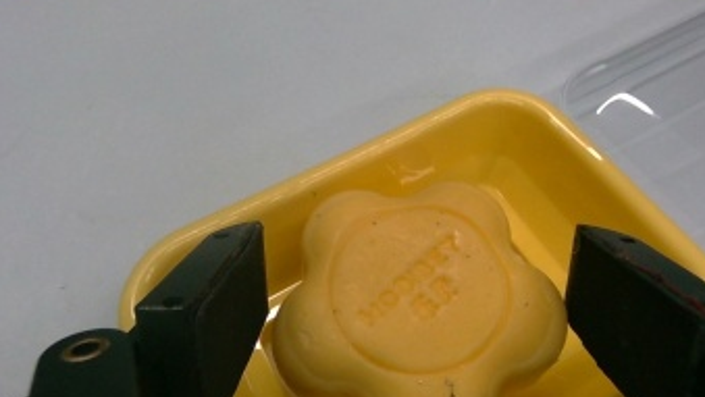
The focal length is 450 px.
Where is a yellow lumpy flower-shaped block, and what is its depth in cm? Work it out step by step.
Location: (419, 323)
Edge pixels: (311, 219), (500, 394)
Size in pixels = √((500 − 311)² + (394 − 219)²) = 258 px
Real size ≈ 5.6 cm
Depth = focal length × real size / size in pixels = 450 × 5.6 / 258 = 9.8 cm
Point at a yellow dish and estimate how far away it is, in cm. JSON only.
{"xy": [495, 140], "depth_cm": 14.0}
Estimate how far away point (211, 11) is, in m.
0.210
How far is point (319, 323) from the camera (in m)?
0.093
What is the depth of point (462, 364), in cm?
8.7
